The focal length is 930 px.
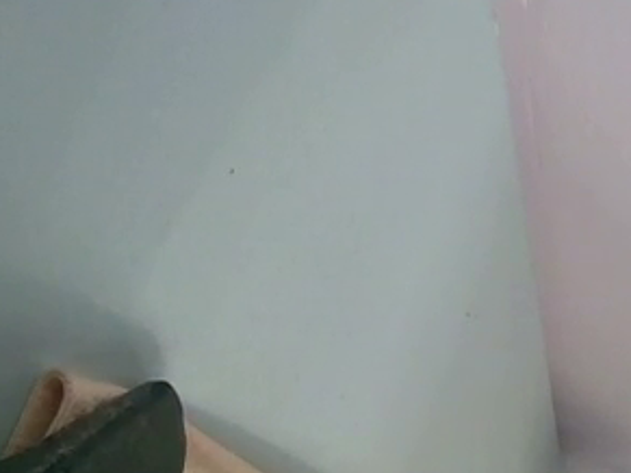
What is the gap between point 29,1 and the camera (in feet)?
0.361

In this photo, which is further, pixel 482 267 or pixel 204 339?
pixel 482 267

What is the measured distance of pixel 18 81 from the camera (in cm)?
11.1

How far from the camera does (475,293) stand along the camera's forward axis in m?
0.317

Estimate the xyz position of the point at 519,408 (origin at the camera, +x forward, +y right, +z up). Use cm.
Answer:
(44.2, 10.0, -8.4)

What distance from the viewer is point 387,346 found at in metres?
0.246

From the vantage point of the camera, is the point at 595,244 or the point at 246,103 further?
the point at 595,244

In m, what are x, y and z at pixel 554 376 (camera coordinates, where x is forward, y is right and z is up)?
(0.501, 0.133, -0.077)

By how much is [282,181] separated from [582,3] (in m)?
0.129

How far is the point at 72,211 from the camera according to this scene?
0.408ft

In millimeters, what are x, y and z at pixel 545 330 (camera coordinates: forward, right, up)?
(451, 115, -47)

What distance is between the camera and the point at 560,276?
0.398 meters

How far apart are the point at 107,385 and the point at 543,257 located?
0.280 metres

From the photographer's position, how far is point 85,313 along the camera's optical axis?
13.2 centimetres

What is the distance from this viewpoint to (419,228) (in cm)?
24.8

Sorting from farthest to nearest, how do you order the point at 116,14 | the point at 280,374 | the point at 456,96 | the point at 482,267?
1. the point at 482,267
2. the point at 456,96
3. the point at 280,374
4. the point at 116,14

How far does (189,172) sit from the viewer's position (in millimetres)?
146

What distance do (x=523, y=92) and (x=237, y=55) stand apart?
0.561 ft

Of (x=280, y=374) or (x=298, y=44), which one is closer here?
(x=298, y=44)

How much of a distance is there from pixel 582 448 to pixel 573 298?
23.1 centimetres

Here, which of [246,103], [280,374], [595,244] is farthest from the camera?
[595,244]

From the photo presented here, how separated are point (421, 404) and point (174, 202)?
0.167 meters

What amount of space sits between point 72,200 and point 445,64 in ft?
0.444
